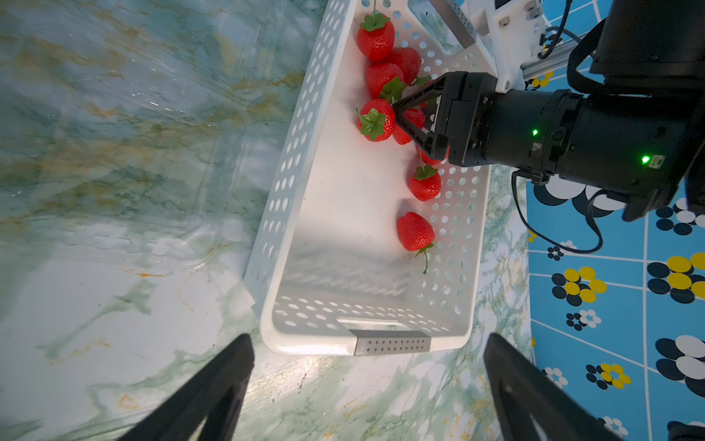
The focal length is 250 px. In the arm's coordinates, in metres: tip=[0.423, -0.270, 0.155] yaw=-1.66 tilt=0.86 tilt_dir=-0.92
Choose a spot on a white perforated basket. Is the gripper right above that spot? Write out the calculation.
White perforated basket: pixel (346, 296)
Going straight down, the gripper lands at: (254, 284)
Gap right in the image ~ 0.090 m
Gap up in the image ~ -0.023 m
Image right, in the arm's axes = (cos(yaw), sin(yaw)) = (cos(-1.66), sin(-1.66)) = (-0.089, -0.996)
Image up, in the arm's axes = (-sin(yaw), cos(yaw)) = (0.996, -0.089)
Move = gap right * image right + gap up * image up = 0.090 * (-0.089, -0.996) + (-0.023) * (0.996, -0.089) = (-0.031, -0.088) m
Goal = tip + move = (0.423, -0.270) + (-0.031, -0.088) = (0.392, -0.358) m
Length of the move = sqrt((-0.031)**2 + (-0.088)**2) = 0.093 m
Lined up (within 0.02 m)? 0.093 >= 0.02, so no
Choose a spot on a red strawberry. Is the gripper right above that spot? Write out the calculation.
Red strawberry: pixel (375, 118)
Going straight down, the gripper lands at: (254, 284)
Gap right in the image ~ 0.097 m
Gap up in the image ~ 0.141 m
Image right, in the arm's axes = (cos(yaw), sin(yaw)) = (cos(-1.66), sin(-1.66)) = (-0.089, -0.996)
Image up, in the arm's axes = (-sin(yaw), cos(yaw)) = (0.996, -0.089)
Move = gap right * image right + gap up * image up = 0.097 * (-0.089, -0.996) + 0.141 * (0.996, -0.089) = (0.132, -0.109) m
Goal = tip + move = (0.423, -0.270) + (0.132, -0.109) = (0.555, -0.379) m
Length of the move = sqrt(0.132**2 + (-0.109)**2) = 0.171 m
Lined up (within 0.02 m)? 0.171 >= 0.02, so no
